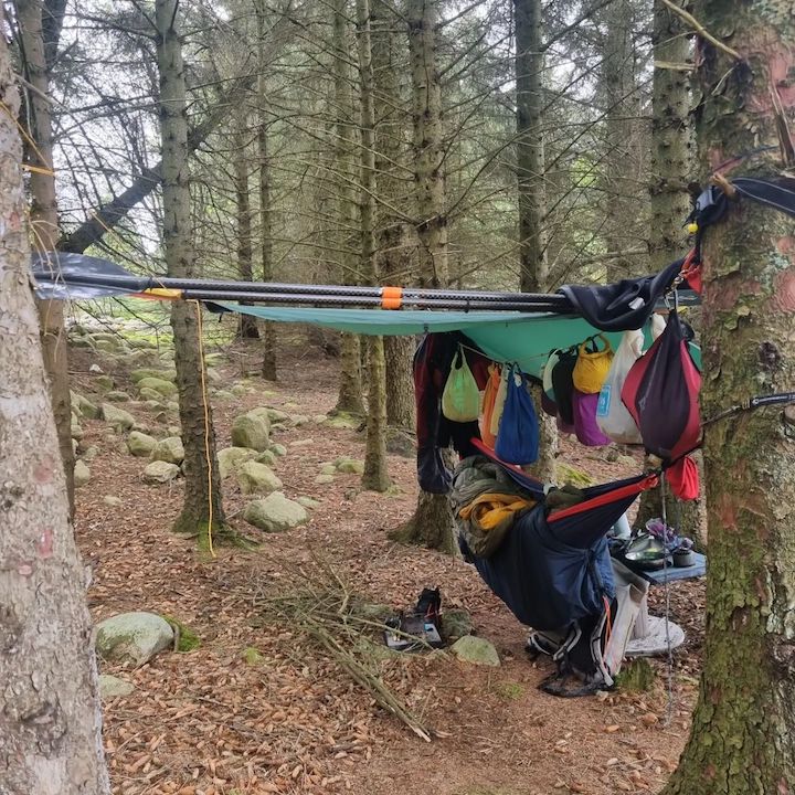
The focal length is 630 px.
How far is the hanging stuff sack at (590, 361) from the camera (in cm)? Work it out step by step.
Edge pixels: (601, 334), (584, 394)
Physical size ≈ 27.6 cm
Size in pixels = √((601 − 584)² + (394 − 334)²) = 62 px
Depth = focal length × physical size ÷ size in pixels = 630 × 27.6 ÷ 62 = 280.5 cm
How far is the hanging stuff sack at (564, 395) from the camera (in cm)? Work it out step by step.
Edge pixels: (566, 350), (563, 431)
Physical size ≈ 36.9 cm
Size in pixels = √((566 − 563)² + (431 − 350)²) = 81 px
Depth = focal length × physical size ÷ size in pixels = 630 × 36.9 ÷ 81 = 287.0 cm
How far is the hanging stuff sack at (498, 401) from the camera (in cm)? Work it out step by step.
Edge pixels: (508, 366), (492, 434)
Physical size ≈ 35.9 cm
Size in pixels = √((508 − 492)² + (434 − 366)²) = 70 px
Depth = focal length × physical size ÷ size in pixels = 630 × 35.9 ÷ 70 = 323.1 cm
